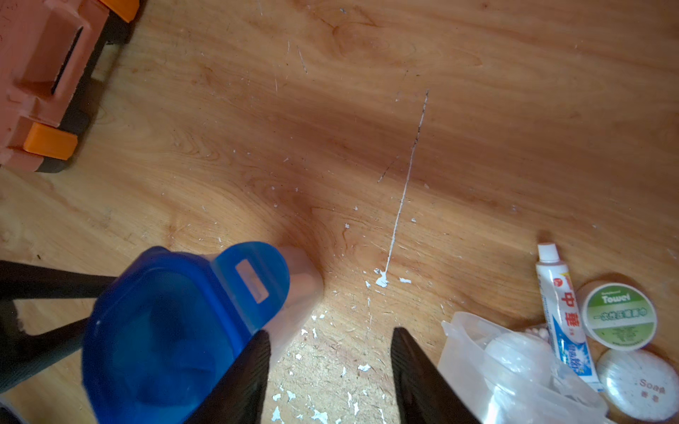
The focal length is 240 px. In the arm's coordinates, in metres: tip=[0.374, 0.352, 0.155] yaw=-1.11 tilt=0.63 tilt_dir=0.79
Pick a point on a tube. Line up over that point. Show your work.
Tube: pixel (564, 315)
Going straight down, the gripper lands at: (365, 282)
Offset right in the image ≈ 0.149 m
Offset up in the image ≈ -0.014 m
Image right, in the arm's axes = (cos(yaw), sin(yaw)) = (cos(-1.11), sin(-1.11)) = (0.445, -0.896)
Image up, in the arm's axes = (-sin(yaw), cos(yaw)) = (0.896, 0.445)
Move = offset right × image right + offset up × image up = 0.149 × (0.445, -0.896) + (-0.014) × (0.896, 0.445) = (0.054, -0.140) m
Target = tip + move = (0.374, 0.352) + (0.054, -0.140) = (0.428, 0.212) m
Length of the move = √(0.054² + (-0.140)²) = 0.150 m
Lined up before moving (within 0.02 m)? 0.150 ≥ 0.02, so no
